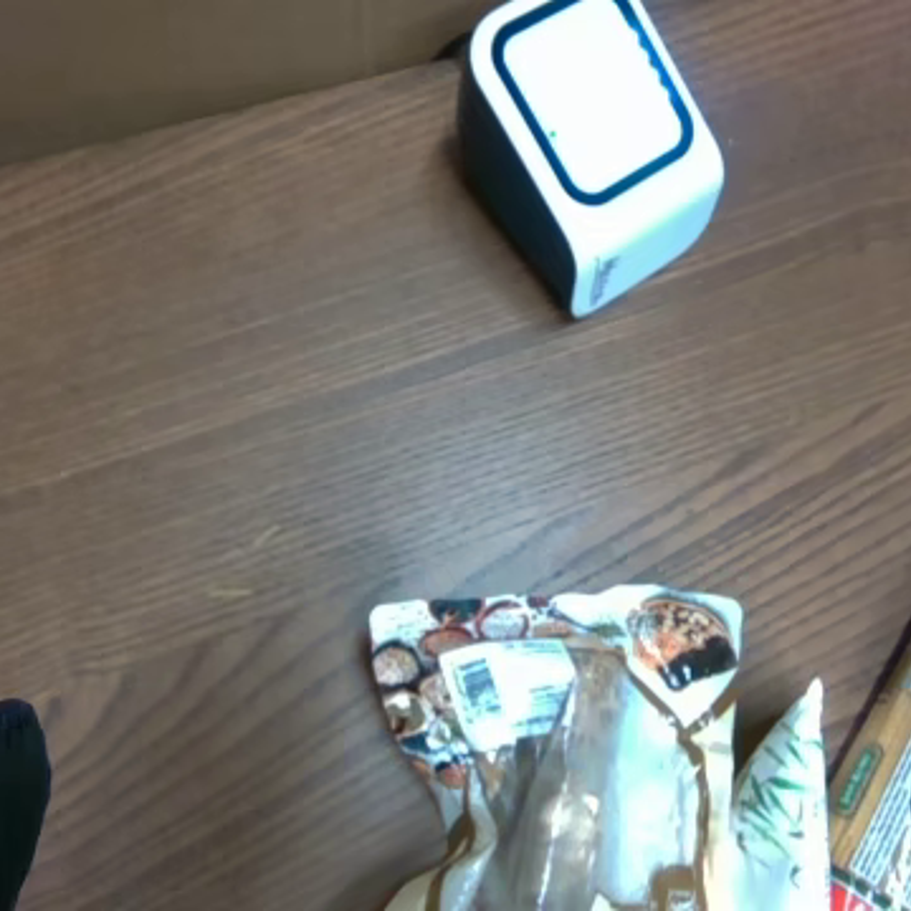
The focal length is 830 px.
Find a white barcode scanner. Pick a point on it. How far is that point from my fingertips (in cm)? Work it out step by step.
Where the fingertips would meet: at (460, 749), depth ≈ 9.5 cm
White barcode scanner: at (585, 140), depth ≈ 35.0 cm
Forward = object depth - fingertip depth = 35.0 - 9.5 = 25.5 cm
Right of the fingertips ≈ 5.1 cm
Down from the fingertips ≈ -16.9 cm
Straight-line distance = √(forward² + right² + down²) = √(25.5² + 5.1² + (-16.9)²) = 31.0 cm
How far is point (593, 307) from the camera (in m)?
0.399
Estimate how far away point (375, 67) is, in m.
0.431
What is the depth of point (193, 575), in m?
0.357
